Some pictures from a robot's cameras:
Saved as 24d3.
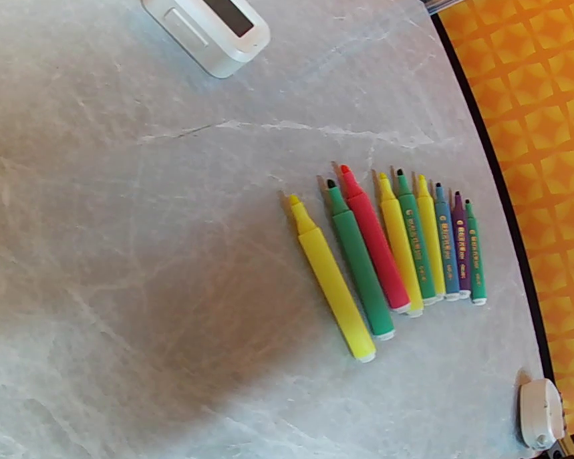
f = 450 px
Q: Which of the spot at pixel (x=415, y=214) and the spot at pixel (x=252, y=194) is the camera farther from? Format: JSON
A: {"estimate": "spot at pixel (x=415, y=214)"}
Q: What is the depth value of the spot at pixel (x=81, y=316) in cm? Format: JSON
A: {"estimate_cm": 18.7}
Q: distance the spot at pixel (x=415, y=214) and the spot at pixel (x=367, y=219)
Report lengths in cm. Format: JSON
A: {"estimate_cm": 6.7}
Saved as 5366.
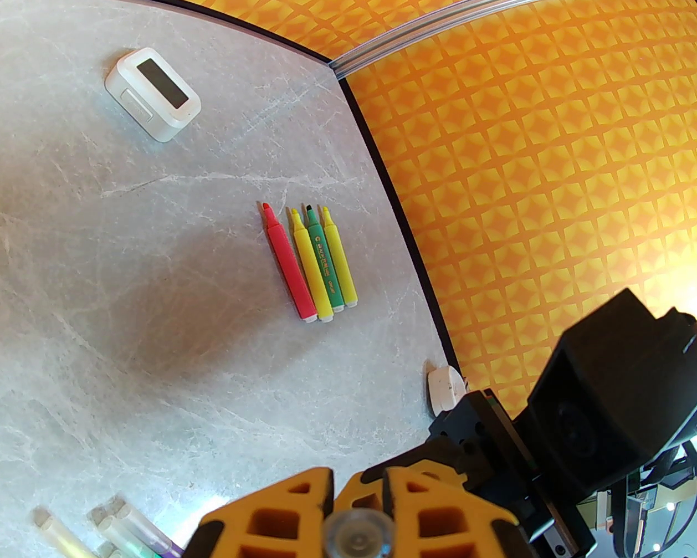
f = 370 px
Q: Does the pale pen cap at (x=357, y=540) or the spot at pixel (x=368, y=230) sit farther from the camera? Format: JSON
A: {"estimate": "spot at pixel (x=368, y=230)"}
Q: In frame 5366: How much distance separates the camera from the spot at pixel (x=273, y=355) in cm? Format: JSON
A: {"estimate_cm": 31.2}
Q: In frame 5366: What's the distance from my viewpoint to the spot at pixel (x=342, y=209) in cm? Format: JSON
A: {"estimate_cm": 49.7}
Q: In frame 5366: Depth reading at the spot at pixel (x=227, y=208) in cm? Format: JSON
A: {"estimate_cm": 31.4}
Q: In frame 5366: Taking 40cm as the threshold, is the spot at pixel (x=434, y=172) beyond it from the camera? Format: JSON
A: {"estimate": true}
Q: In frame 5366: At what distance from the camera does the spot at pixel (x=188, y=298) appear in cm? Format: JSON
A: {"estimate_cm": 25.3}
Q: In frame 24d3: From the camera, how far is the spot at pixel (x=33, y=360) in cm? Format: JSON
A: {"estimate_cm": 16.5}
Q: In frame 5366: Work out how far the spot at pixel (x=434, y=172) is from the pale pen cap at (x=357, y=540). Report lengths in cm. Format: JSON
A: {"estimate_cm": 70.8}
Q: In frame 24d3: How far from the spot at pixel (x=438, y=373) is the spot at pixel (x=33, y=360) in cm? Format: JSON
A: {"estimate_cm": 33.0}
